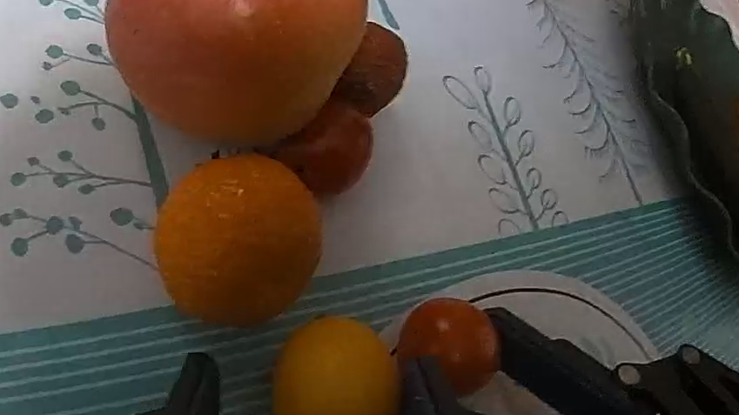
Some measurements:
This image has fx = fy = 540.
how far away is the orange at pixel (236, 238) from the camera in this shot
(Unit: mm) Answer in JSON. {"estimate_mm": 109}
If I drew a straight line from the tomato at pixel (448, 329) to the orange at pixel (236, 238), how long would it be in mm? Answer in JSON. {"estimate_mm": 62}
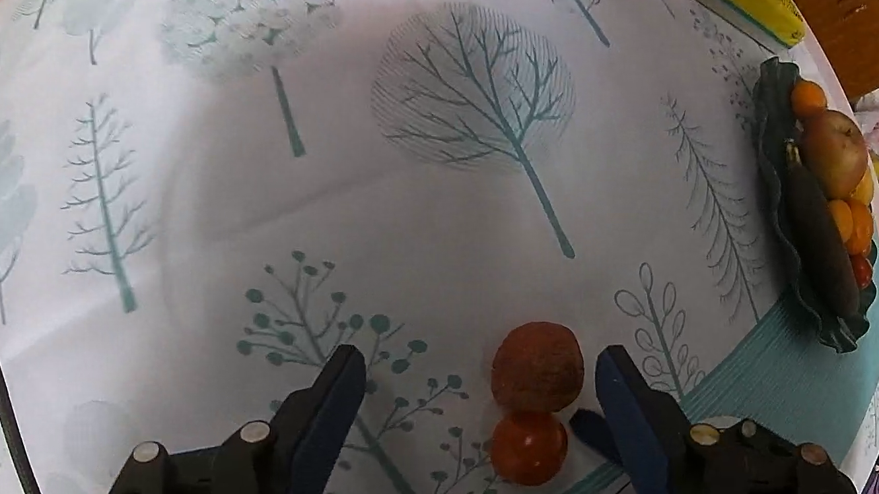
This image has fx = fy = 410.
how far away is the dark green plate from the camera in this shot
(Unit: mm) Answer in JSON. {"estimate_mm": 226}
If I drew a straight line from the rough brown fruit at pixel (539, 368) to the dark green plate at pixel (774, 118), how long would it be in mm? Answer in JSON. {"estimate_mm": 258}
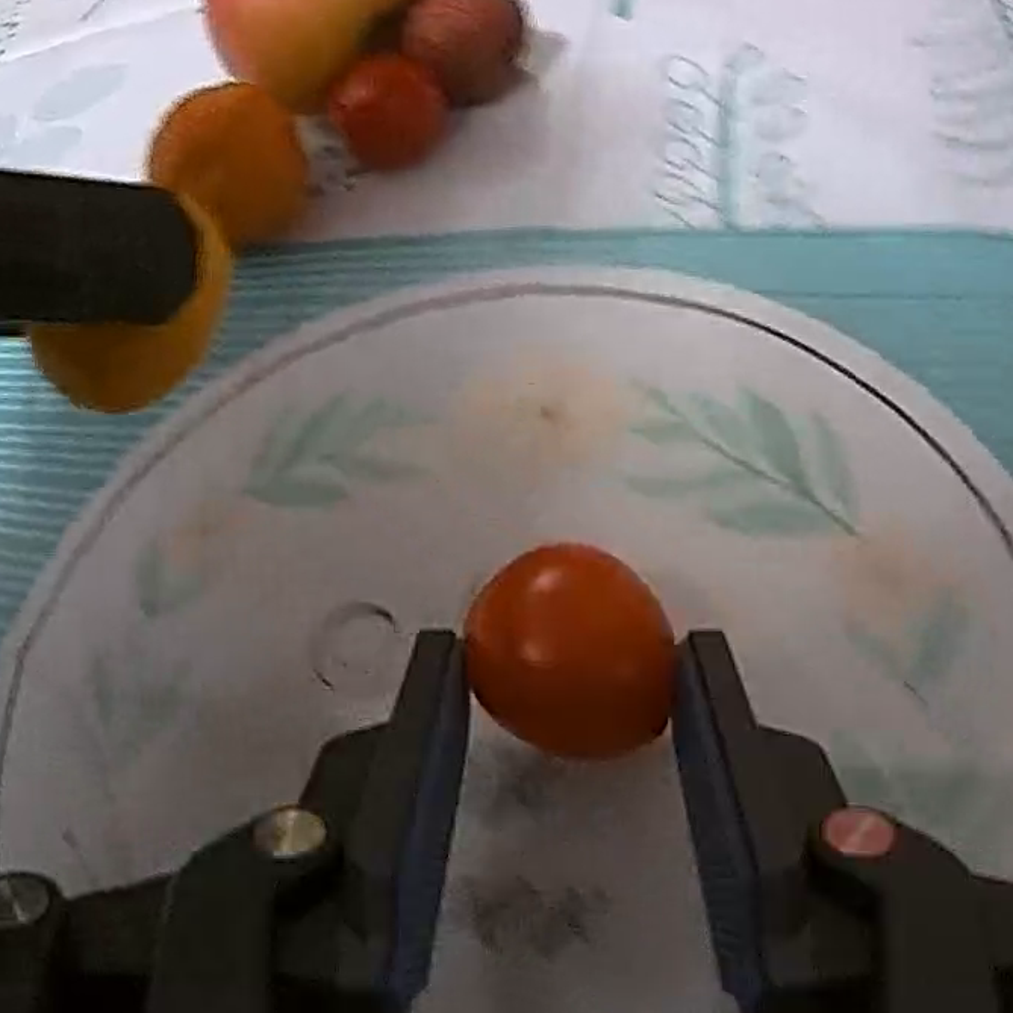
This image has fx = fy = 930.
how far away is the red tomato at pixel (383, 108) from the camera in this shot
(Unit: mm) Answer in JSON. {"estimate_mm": 211}
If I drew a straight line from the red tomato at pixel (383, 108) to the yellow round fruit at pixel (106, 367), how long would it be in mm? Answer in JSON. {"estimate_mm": 117}
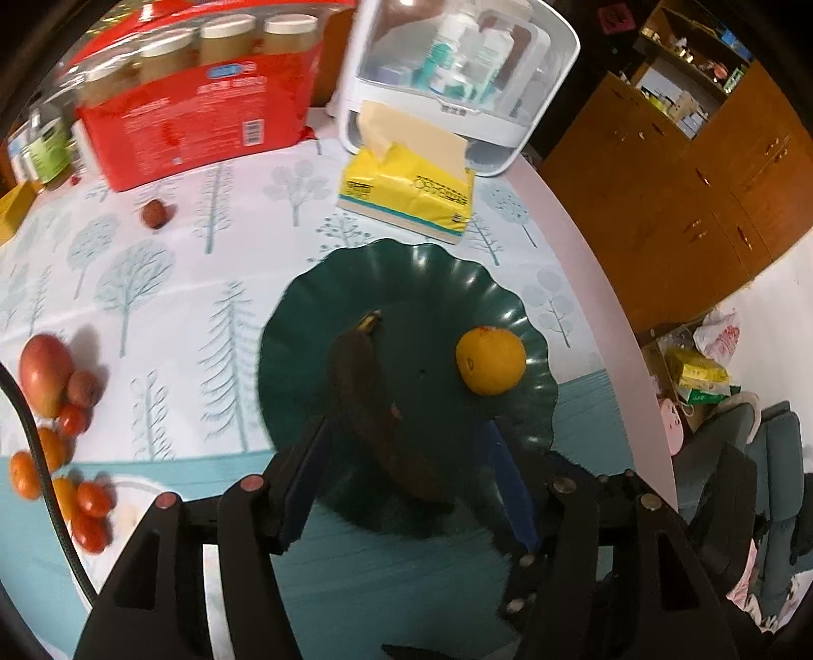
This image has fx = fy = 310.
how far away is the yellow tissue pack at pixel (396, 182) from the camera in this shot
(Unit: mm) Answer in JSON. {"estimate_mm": 271}
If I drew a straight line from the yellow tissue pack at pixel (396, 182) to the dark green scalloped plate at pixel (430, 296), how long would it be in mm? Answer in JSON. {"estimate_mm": 117}
